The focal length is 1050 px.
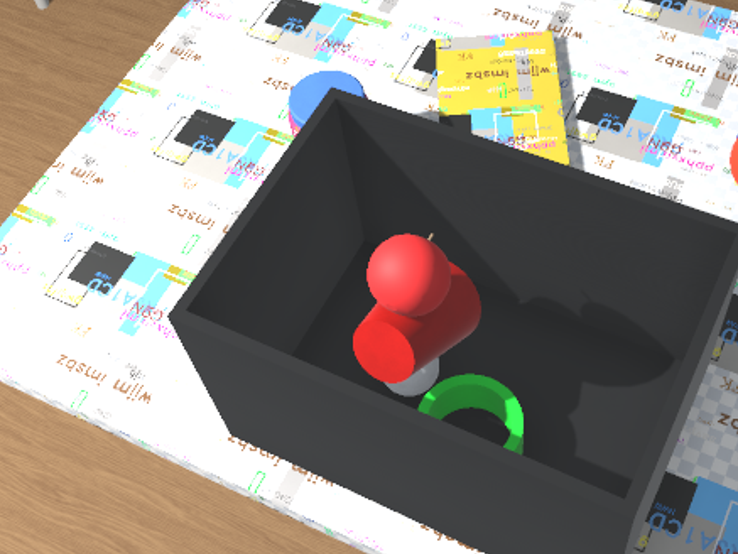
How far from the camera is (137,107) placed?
1252 millimetres

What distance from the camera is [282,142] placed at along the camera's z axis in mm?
1197

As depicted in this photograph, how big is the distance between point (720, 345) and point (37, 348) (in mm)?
678

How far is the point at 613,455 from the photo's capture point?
94.4 cm

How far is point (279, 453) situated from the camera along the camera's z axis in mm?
972

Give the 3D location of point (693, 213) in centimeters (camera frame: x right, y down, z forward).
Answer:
(25.5, -5.0, 81.7)

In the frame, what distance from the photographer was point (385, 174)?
3.231 ft

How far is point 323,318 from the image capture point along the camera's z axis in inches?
41.71

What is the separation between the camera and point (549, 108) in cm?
115.8

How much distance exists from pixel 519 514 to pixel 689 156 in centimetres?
51.1

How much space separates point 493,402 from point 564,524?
21.3 centimetres

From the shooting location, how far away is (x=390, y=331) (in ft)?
2.861

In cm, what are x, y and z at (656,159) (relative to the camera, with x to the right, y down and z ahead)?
(31.0, -12.7, 112.5)
